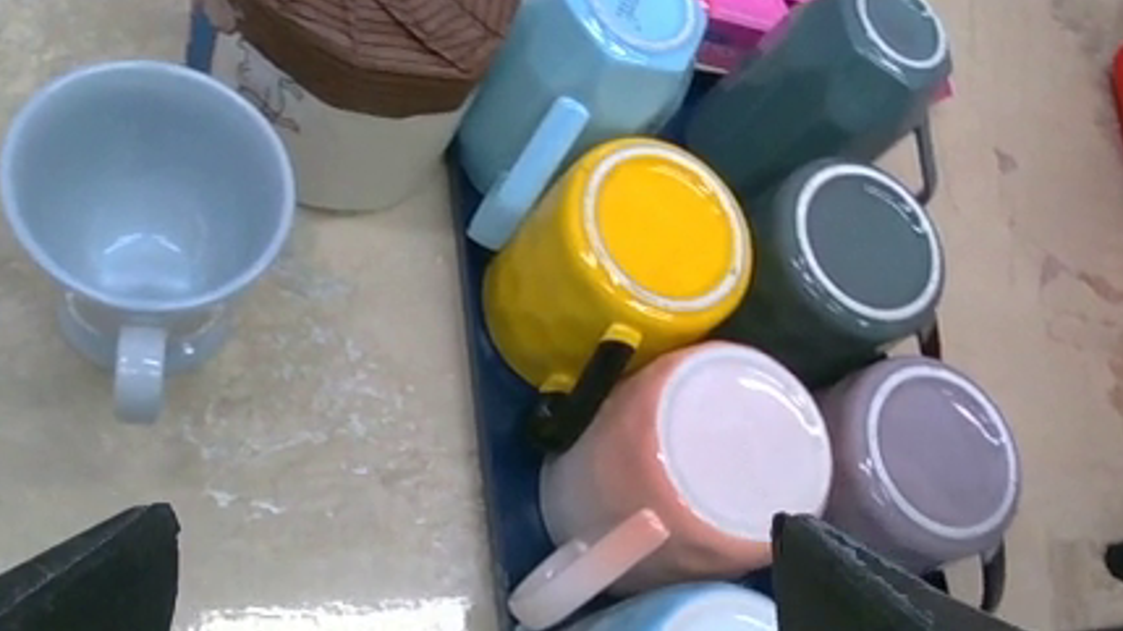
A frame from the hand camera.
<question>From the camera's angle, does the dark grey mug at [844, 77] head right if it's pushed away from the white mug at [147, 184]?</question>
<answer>Yes</answer>
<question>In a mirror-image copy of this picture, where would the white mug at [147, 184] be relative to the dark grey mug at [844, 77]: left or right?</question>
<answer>Right</answer>
